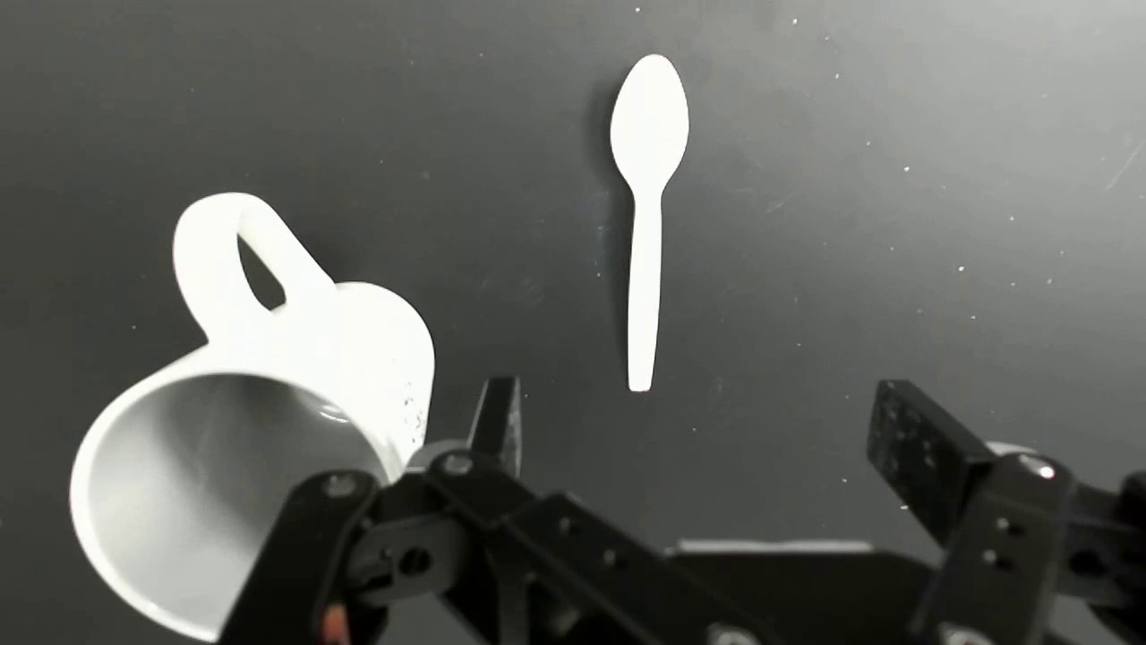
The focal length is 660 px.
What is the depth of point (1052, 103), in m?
0.287
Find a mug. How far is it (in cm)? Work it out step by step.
Pixel: (189, 446)
Edges: (118, 593), (334, 283)
Apparent size = sqrt((334 - 118)**2 + (593 - 283)**2) = 378 px
Real size ~ 12.0 cm
Distance = focal length * real size / apparent size = 660 * 12.0 / 378 = 21.0 cm
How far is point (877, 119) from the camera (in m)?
0.283
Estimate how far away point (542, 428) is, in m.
0.312
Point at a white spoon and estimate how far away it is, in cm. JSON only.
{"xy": [650, 113], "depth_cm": 26.5}
